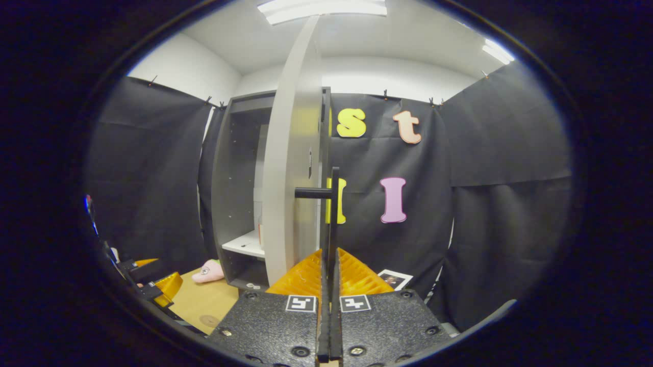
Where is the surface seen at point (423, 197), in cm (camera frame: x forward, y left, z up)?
(88.0, -59.0, -6.6)

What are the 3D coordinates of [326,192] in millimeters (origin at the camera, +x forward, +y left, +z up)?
(124, 1, -4)

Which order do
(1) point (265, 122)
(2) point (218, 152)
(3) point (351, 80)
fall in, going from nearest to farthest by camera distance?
(2) point (218, 152), (1) point (265, 122), (3) point (351, 80)

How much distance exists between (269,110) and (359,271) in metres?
0.62

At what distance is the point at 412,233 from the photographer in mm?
886

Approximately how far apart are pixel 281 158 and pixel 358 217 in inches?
35.81

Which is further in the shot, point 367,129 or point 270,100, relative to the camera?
point 367,129

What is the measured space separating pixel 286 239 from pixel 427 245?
3.572 feet

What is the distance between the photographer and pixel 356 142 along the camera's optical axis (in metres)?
0.99

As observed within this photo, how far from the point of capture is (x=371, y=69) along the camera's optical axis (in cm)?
108.5

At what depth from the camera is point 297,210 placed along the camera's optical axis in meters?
0.14

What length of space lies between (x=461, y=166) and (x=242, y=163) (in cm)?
118.5

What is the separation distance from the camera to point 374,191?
3.119ft

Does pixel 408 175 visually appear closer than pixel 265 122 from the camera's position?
No

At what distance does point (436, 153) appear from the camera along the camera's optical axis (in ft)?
2.86

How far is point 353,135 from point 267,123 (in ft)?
1.86

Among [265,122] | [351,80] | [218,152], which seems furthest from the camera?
[351,80]

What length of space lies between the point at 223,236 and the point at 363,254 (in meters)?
0.81

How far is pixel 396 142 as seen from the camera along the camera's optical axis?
94.3 centimetres

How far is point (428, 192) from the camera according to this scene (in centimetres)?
87.4

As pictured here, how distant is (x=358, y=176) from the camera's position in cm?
98.1

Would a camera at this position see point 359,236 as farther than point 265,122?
Yes

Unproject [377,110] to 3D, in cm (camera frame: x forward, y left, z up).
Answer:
(100.1, -35.4, 62.2)
